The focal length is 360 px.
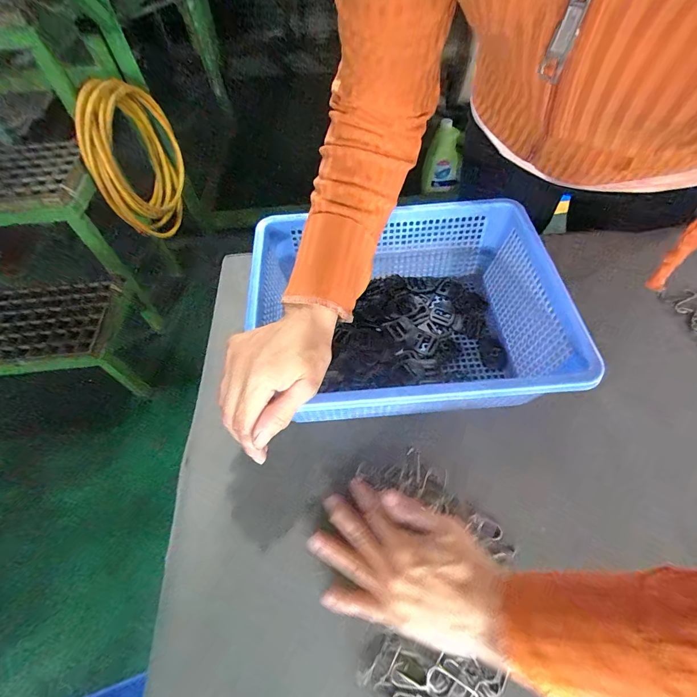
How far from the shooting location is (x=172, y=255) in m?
1.364

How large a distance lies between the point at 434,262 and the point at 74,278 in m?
0.987

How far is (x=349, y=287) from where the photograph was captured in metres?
0.320

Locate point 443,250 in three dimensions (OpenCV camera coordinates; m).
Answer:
(0.119, -0.123, 0.459)

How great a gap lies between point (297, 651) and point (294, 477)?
0.132 meters

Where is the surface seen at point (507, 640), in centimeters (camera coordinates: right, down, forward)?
(9.8, 18.0, 22.5)

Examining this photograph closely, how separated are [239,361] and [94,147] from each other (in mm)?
984

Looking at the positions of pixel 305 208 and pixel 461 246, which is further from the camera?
pixel 305 208

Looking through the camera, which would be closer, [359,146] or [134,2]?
[359,146]

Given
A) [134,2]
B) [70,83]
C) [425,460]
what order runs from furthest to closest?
[134,2]
[70,83]
[425,460]

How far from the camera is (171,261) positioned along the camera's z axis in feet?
4.465

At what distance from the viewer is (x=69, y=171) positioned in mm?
898

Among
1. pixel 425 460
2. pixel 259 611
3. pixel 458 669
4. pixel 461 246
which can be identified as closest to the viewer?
pixel 458 669

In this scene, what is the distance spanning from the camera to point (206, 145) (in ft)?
6.500

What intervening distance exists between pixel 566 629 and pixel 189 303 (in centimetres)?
149.5

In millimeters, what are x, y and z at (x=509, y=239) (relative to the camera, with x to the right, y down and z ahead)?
(185, -125, 417)

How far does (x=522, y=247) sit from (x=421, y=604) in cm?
35.1

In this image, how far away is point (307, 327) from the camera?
0.292 metres

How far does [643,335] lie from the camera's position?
17.19 inches

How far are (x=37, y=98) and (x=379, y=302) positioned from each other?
2.031 m

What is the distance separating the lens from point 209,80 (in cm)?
201.9

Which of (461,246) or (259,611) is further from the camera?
(461,246)

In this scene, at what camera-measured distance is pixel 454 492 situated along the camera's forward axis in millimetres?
341
